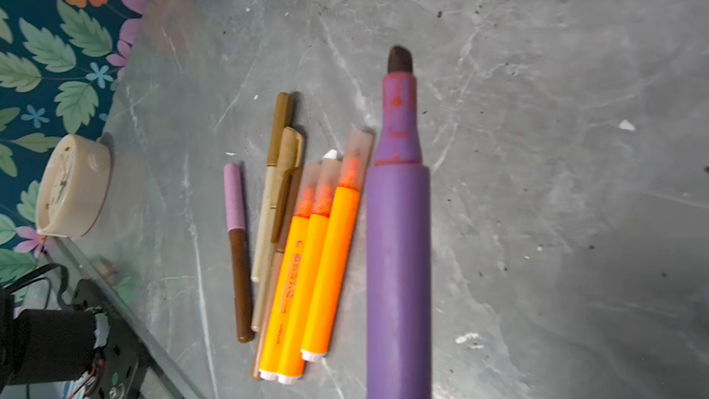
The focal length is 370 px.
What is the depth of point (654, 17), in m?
0.162
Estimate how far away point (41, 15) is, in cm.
52.5
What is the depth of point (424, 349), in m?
0.072
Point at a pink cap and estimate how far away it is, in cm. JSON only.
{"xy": [234, 186], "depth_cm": 30.3}
